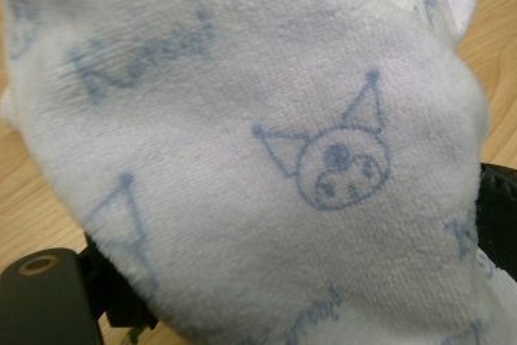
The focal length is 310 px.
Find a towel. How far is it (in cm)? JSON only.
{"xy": [272, 166], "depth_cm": 6.7}
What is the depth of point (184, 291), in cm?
5.7
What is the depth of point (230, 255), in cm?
6.3
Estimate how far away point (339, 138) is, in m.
0.066
